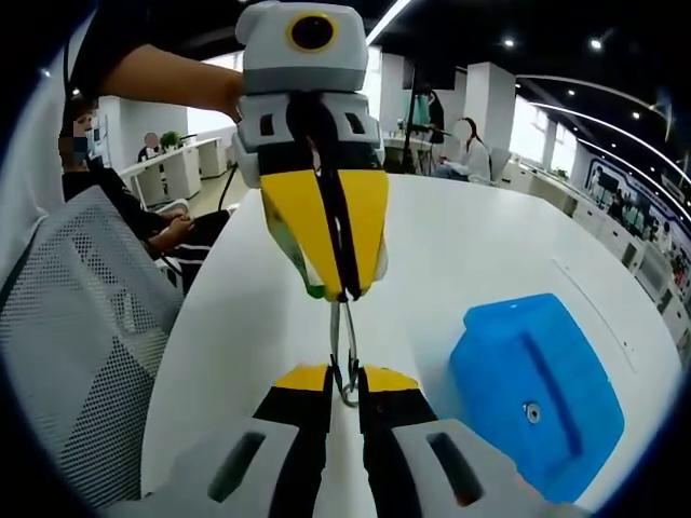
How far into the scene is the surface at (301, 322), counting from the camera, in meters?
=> Somewhere near 0.190 meters.
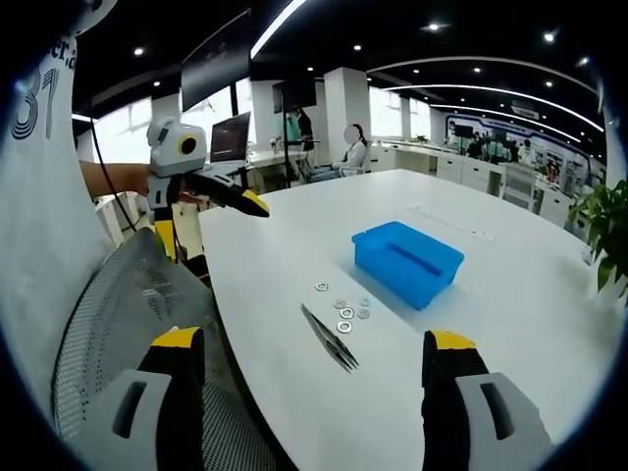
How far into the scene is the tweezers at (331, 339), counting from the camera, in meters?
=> Somewhere near 0.235 meters.
